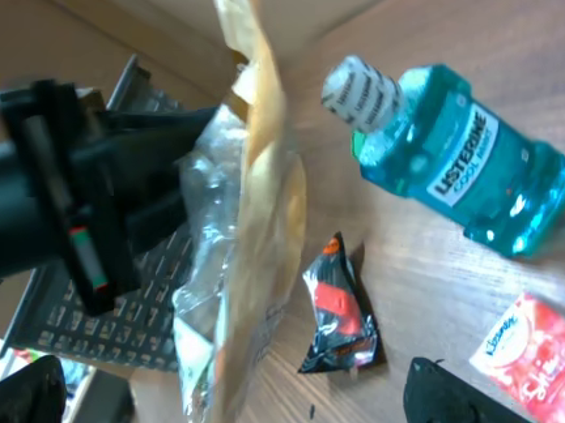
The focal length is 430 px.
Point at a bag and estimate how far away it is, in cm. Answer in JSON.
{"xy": [246, 235], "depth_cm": 13.5}
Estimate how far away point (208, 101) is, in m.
0.984
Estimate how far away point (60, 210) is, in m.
0.159
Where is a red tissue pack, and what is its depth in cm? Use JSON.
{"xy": [540, 359], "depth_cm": 21.9}
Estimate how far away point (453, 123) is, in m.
0.235
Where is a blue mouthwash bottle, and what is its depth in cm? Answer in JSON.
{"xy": [463, 157], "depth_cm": 24.5}
